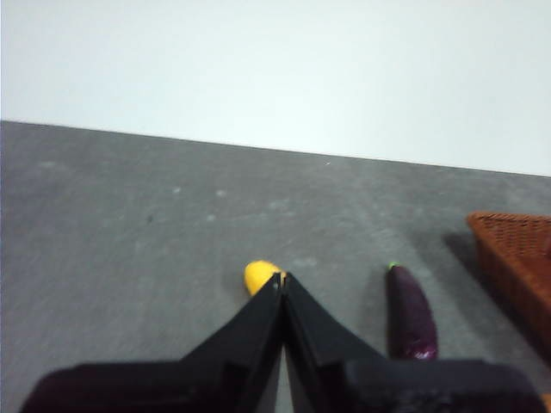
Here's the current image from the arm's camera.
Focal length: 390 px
Q: Give the horizontal offset in the image from the fingertips to the eggplant at <411, 313>.
A. 0.129m to the right
B. 0.129m to the left
A: A
Q: The eggplant at <411, 313> - up or down from the gripper axis in the wrist image?
A. up
B. down
A: B
Q: the yellow vegetable at <257, 276> less than 0.4m from the end effector fingertips
A. No
B. Yes
A: B
Q: How far does the arm still need to advance before the fingertips are even with the eggplant at <411, 313>?
A. 0.215m
B. 0.138m
C. 0.088m
D. 0.337m
A: A
